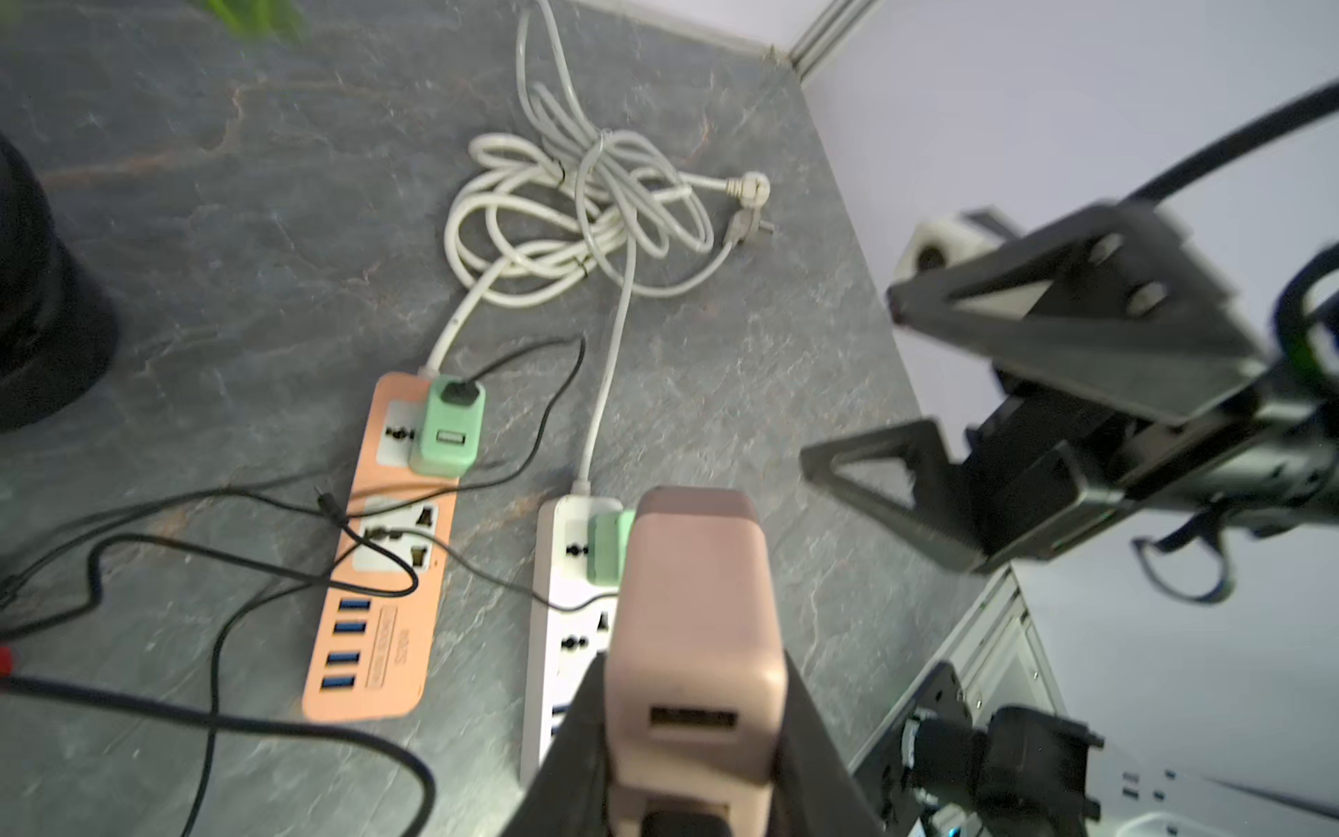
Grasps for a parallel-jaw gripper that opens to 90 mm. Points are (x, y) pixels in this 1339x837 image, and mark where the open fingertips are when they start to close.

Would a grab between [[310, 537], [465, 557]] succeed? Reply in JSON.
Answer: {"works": true}

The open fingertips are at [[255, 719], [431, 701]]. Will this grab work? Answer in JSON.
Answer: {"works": false, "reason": "off_balance"}

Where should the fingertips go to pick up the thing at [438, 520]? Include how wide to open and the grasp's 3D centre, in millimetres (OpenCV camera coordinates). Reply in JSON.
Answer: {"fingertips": [[316, 525], [464, 545]], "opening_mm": 72, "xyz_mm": [-152, 63, 255]}

